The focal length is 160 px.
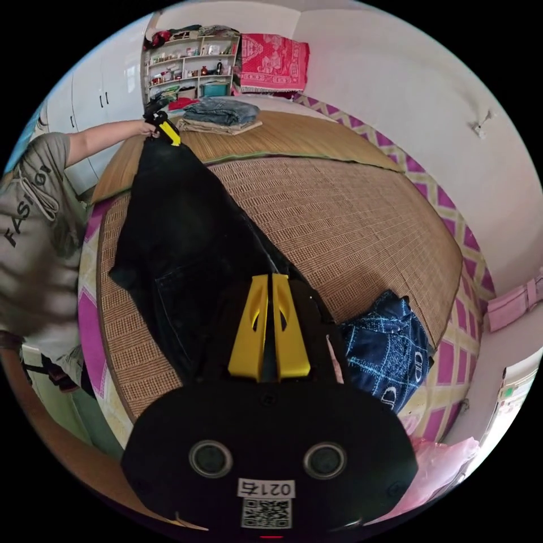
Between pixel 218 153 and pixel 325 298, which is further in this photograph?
pixel 218 153

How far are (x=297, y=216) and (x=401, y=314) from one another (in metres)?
0.516

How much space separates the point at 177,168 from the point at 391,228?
1.117 m

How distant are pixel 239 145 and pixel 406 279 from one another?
3.707 ft

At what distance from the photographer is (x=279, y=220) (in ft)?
1.829

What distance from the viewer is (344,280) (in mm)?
508

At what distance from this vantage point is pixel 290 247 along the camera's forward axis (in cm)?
51.5

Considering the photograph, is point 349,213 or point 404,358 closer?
point 404,358

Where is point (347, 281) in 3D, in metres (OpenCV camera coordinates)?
(0.251, 0.022, 0.508)

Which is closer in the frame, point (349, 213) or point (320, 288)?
point (320, 288)

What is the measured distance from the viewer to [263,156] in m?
0.730

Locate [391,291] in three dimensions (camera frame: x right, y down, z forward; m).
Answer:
(0.441, 0.062, 0.500)

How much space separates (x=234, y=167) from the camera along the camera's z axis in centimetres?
64.8

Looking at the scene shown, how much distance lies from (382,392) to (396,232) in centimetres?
78.3

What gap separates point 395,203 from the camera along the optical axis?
858 mm

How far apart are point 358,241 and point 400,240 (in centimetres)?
35.4

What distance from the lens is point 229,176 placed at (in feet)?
2.012

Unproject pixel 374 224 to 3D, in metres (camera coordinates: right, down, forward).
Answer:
(0.508, -0.252, 0.683)

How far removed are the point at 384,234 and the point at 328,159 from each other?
63.2 cm

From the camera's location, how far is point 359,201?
0.734 m

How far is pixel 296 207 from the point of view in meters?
0.604
